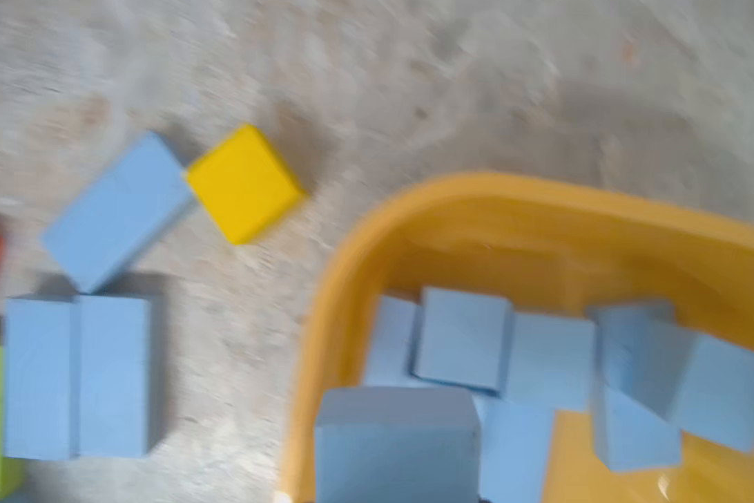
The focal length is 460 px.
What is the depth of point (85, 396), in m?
0.186
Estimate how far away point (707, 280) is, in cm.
17.1
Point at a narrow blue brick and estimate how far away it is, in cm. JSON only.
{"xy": [123, 211], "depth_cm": 18.2}
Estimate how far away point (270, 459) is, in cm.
20.0
